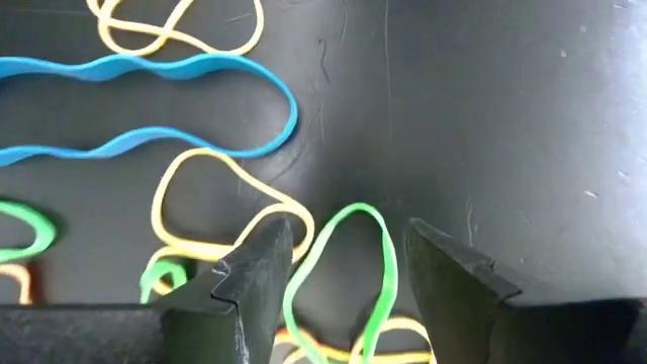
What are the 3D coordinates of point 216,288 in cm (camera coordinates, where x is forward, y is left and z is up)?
(6.2, 2.0, -2.1)

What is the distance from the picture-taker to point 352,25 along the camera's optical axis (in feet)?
0.466

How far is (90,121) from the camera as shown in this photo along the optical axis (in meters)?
0.144

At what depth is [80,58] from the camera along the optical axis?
5.65 inches

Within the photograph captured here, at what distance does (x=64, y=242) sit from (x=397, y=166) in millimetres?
151

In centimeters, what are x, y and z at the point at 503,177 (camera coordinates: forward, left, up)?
(14.2, -7.9, 0.1)

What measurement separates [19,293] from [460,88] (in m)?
0.211

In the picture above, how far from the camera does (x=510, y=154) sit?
0.464 feet

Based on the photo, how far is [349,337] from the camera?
142mm

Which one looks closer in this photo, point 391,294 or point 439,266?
point 439,266

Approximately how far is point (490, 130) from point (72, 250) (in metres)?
0.191

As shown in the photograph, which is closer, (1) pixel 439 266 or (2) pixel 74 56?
(1) pixel 439 266

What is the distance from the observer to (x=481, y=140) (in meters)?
0.142

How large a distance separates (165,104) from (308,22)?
2.84 inches

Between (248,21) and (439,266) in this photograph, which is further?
(248,21)

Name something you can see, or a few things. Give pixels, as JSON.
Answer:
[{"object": "long blue band", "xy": [152, 106]}, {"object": "yellow band", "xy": [218, 211]}]

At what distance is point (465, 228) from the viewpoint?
14.2cm

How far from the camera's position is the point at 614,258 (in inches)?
5.56
